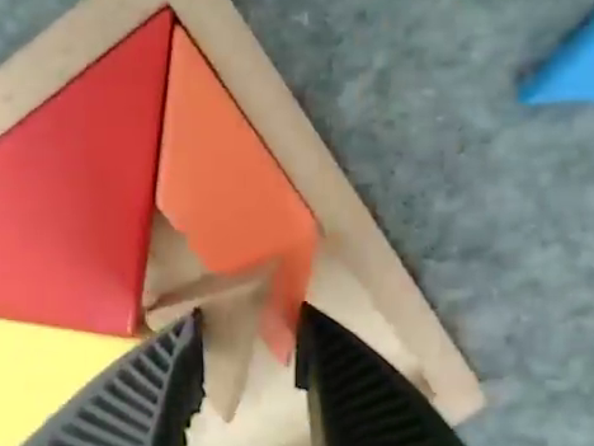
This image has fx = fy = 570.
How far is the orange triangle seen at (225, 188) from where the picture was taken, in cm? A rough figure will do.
roughly 12 cm
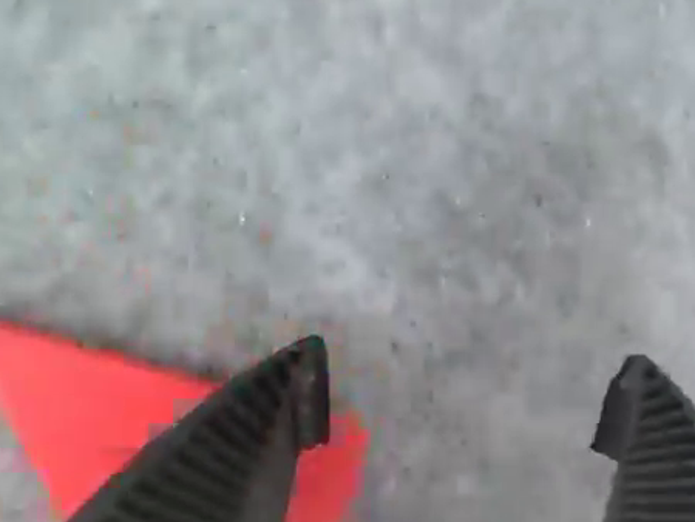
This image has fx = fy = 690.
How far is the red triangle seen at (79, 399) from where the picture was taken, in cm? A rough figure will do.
roughly 11 cm
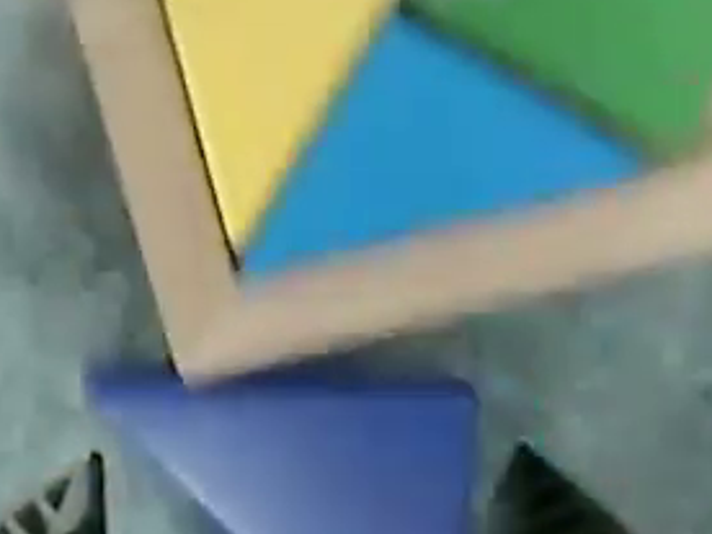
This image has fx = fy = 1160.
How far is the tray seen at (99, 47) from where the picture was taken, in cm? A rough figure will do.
roughly 13 cm
